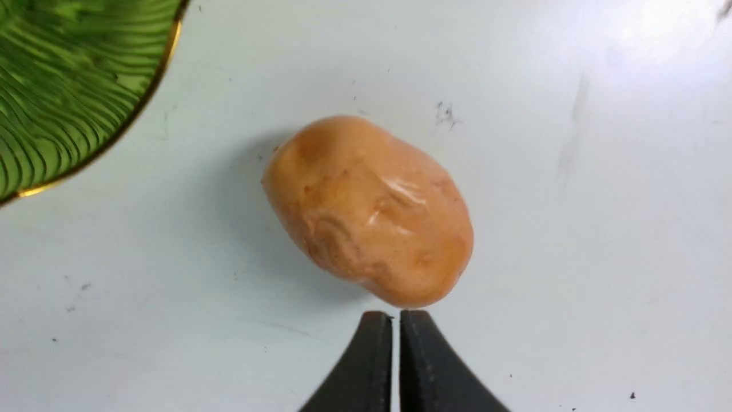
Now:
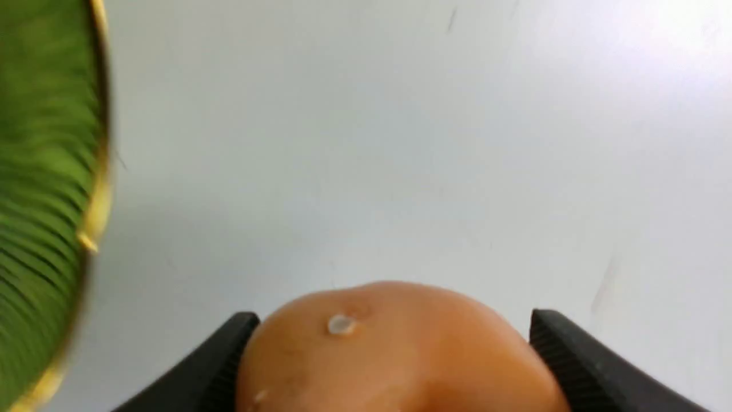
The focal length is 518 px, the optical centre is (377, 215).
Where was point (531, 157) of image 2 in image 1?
[477, 86]
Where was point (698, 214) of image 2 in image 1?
[603, 123]
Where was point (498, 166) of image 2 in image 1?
[458, 93]
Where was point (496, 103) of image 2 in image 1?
[449, 54]
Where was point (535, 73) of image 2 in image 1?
[469, 35]
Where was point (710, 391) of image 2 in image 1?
[666, 275]
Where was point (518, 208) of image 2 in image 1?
[477, 121]
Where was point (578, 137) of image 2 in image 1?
[504, 72]
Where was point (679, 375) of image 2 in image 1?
[633, 258]
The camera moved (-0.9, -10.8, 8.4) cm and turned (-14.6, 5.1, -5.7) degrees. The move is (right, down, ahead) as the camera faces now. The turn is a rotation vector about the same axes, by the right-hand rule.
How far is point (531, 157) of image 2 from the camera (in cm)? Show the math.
Same point in image 1: (477, 86)
Lens distortion: small
Without the rotation = (477, 86) rotated by (14.6, -5.1, 5.7) degrees = (458, -54)
Disparity in y = -54 − 157 = -211 px
Pixels from centre = -54 − 215 = -269 px
Depth = (focal length × move down − pixels from centre × move ahead) ÷ disparity = (518 × (-10.8) − (-269) × 8.4) ÷ (-211) = (-5594.4 − (-2259.6)) ÷ (-211) = -3334.8 ÷ (-211) = 15.8 cm
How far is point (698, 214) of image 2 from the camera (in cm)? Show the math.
Same point in image 1: (603, 123)
Lens distortion: small
Without the rotation = (603, 123) rotated by (14.6, -5.1, 5.7) degrees = (579, 6)
Disparity in y = 6 − 214 = -208 px
Pixels from centre = 6 − 215 = -209 px
Depth = (focal length × move down − pixels from centre × move ahead) ÷ disparity = (518 × (-10.8) − (-209) × 8.4) ÷ (-208) = (-5594.4 − (-1755.6)) ÷ (-208) = -3838.8 ÷ (-208) = 18.5 cm
